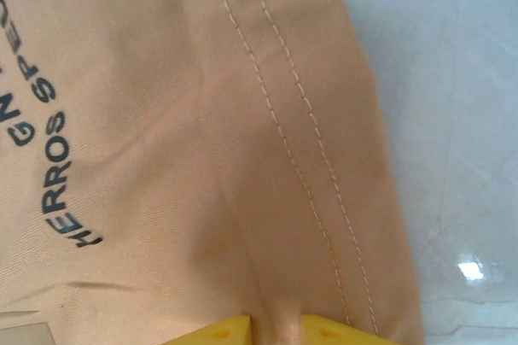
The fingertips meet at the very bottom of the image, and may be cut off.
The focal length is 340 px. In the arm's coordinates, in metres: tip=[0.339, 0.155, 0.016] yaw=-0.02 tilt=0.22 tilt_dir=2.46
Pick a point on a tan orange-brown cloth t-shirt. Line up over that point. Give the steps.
Tan orange-brown cloth t-shirt: at (196, 179)
Going straight down, the gripper lands at: (274, 332)
Error right in the picture ≈ -0.018 m
Error up in the picture ≈ 0.044 m
Picture right, in the arm's axes = (cos(yaw), sin(yaw)) = (cos(-0.02), sin(-0.02)) = (1.000, -0.020)
Picture up, in the arm's axes = (-sin(yaw), cos(yaw)) = (0.020, 1.000)
Move = error right × picture right + error up × picture up = -0.018 × (1.000, -0.020) + 0.044 × (0.020, 1.000) = (-0.017, 0.044) m
New position = tip + move = (0.339, 0.155) + (-0.017, 0.044) = (0.322, 0.199) m
Distance to move = √((-0.017)² + 0.044²) = 0.047 m
Lined up already (within 0.02 m)? 0.047 ≥ 0.02, so no
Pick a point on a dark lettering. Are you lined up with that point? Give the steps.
Dark lettering: at (55, 140)
Going straight down, the gripper lands at: (274, 332)
Error right in the picture ≈ -0.053 m
Error up in the picture ≈ 0.053 m
Picture right, in the arm's axes = (cos(yaw), sin(yaw)) = (cos(-0.02), sin(-0.02)) = (1.000, -0.020)
Picture up, in the arm's axes = (-sin(yaw), cos(yaw)) = (0.020, 1.000)
Move = error right × picture right + error up × picture up = -0.053 × (1.000, -0.020) + 0.053 × (0.020, 1.000) = (-0.052, 0.054) m
New position = tip + move = (0.339, 0.155) + (-0.052, 0.054) = (0.287, 0.209) m
Distance to move = √((-0.052)² + 0.054²) = 0.075 m
Lined up (within 0.02 m)? 0.075 ≥ 0.02, so no
